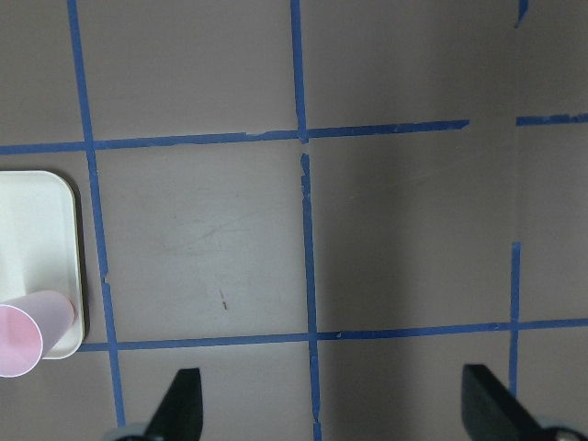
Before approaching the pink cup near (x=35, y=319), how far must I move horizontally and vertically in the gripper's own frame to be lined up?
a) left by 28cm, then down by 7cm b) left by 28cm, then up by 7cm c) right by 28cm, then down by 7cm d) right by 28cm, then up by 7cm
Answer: a
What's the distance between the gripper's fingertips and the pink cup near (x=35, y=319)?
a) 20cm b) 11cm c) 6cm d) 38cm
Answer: d
